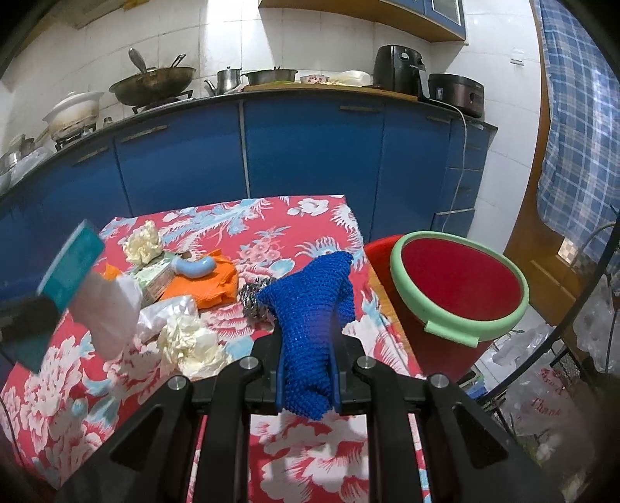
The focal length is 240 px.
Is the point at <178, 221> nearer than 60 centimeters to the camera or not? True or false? true
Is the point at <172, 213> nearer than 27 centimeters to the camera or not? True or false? false
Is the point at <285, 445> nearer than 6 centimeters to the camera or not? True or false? false
